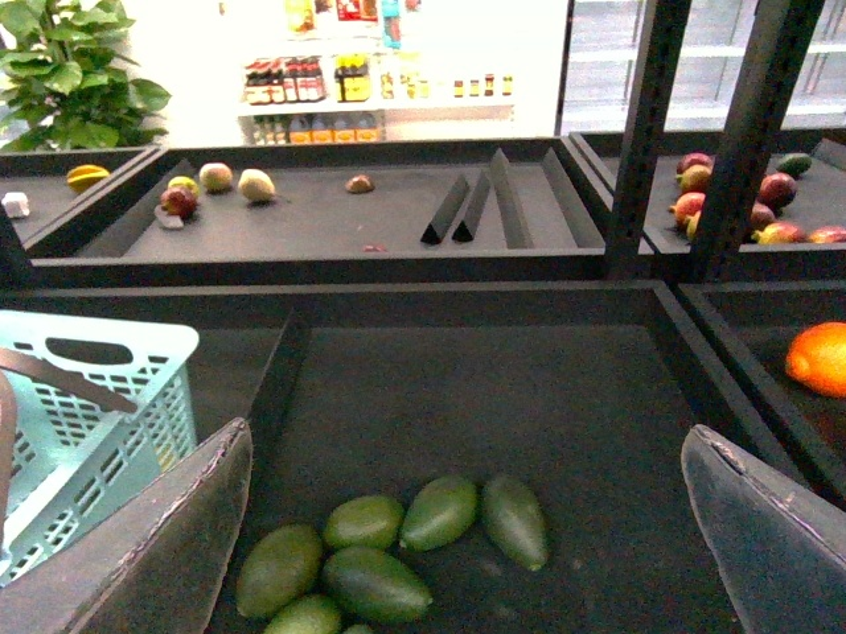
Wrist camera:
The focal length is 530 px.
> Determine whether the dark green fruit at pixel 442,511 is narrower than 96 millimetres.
Yes.
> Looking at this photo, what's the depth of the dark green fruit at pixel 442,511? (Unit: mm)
It's roughly 522 millimetres from the lens.
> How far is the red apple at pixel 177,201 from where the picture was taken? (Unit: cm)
About 127.8 centimetres from the camera.
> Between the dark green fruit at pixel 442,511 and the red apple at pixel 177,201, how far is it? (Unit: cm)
roughly 109.1 centimetres
